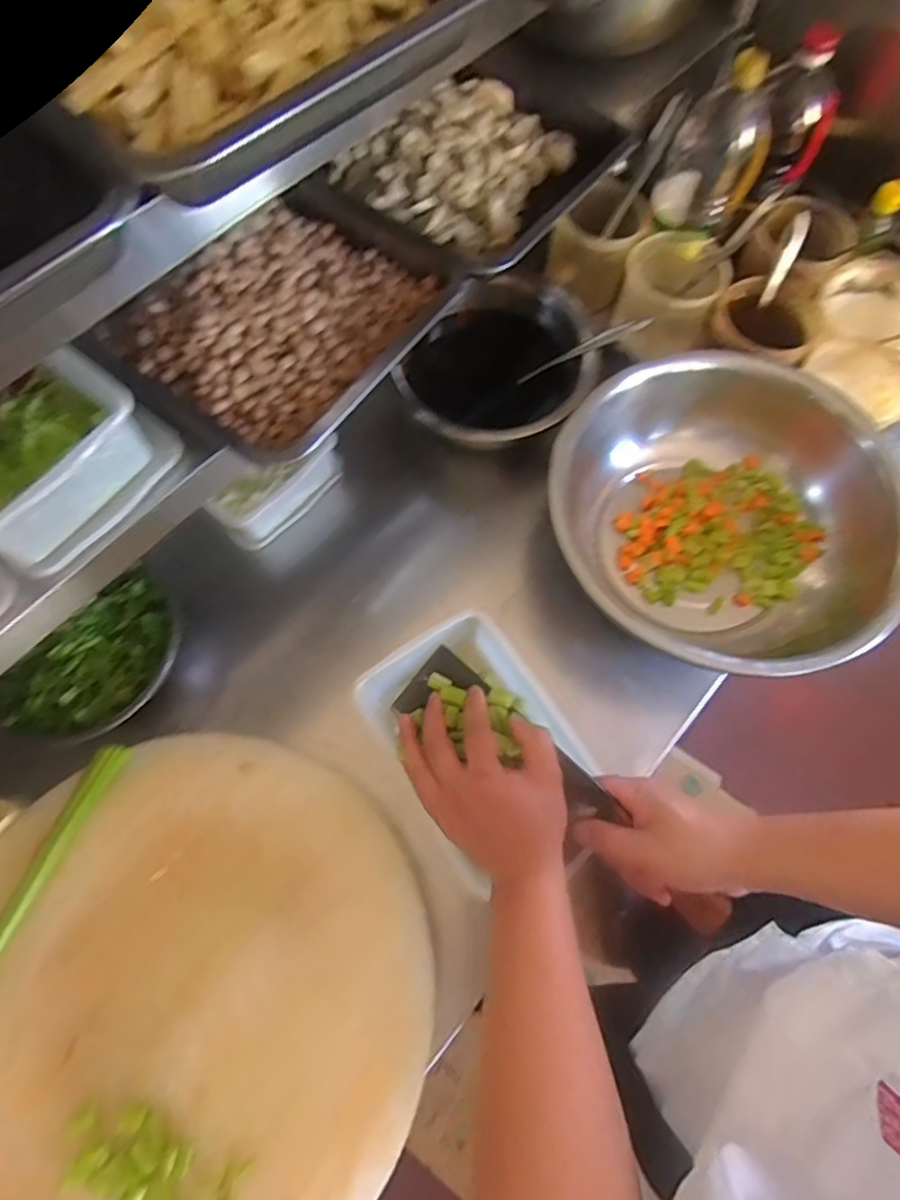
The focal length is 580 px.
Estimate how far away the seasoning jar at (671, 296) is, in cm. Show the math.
Edge pixels: (665, 231), (665, 357)
Actual size ≈ 17.5 cm
Apparent size = 357 - 231 = 126 px
Depth = focal length * actual size / apparent size = 580 * 17.5 / 126 = 80.6 cm
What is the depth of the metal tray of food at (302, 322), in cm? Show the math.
Edge pixels: (376, 212), (173, 425)
Actual size ≈ 27.6 cm
Apparent size = sqrt((376 - 173)^2 + (425 - 212)^2) = 294 px
Depth = focal length * actual size / apparent size = 580 * 27.6 / 294 = 54.4 cm
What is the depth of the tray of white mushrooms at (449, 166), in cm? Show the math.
Edge pixels: (329, 180), (633, 139)
Actual size ≈ 35.6 cm
Apparent size = sqrt((633 - 329)^2 + (180 - 139)^2) = 307 px
Depth = focal length * actual size / apparent size = 580 * 35.6 / 307 = 67.3 cm
